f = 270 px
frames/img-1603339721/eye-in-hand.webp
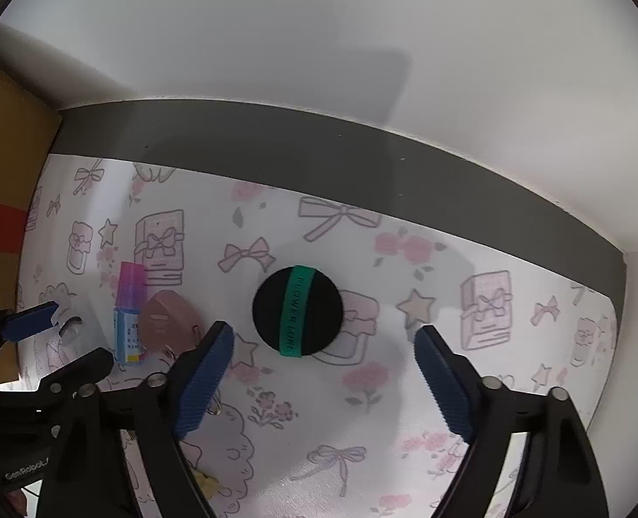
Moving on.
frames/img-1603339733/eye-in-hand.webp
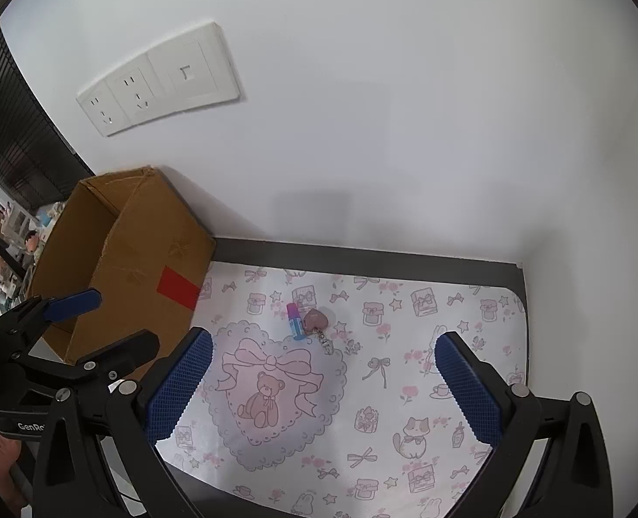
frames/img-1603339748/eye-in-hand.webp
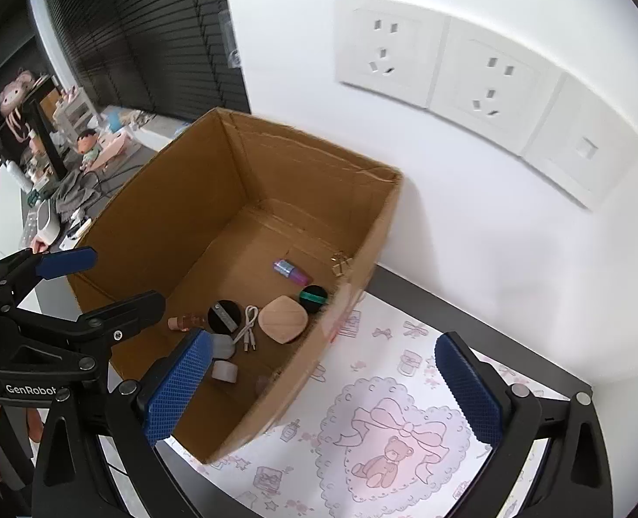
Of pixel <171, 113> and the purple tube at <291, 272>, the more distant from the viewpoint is pixel <171, 113>.
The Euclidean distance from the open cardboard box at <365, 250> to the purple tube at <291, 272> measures 0.216 metres.
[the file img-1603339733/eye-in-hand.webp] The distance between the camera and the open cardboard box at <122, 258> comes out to 0.273 metres.
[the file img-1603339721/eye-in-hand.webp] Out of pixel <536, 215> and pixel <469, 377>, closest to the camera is pixel <469, 377>.
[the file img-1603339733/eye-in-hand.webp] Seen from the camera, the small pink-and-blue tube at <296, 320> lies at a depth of 0.378 metres.
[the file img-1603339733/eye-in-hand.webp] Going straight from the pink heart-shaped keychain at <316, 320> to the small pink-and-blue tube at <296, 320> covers 0.030 metres.
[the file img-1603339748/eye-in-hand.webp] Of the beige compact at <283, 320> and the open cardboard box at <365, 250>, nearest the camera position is the open cardboard box.
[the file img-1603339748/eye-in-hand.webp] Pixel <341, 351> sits 0.369 metres from the camera.
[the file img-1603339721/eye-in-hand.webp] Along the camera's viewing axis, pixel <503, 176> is 0.125 metres out.
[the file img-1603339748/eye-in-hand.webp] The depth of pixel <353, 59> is 0.176 metres.
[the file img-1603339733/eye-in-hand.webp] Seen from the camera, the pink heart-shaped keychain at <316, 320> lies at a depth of 0.383 metres.
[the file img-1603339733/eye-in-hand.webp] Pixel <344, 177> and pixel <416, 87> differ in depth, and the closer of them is pixel <416, 87>.
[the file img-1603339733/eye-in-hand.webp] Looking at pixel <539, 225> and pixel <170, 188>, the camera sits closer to pixel <539, 225>.
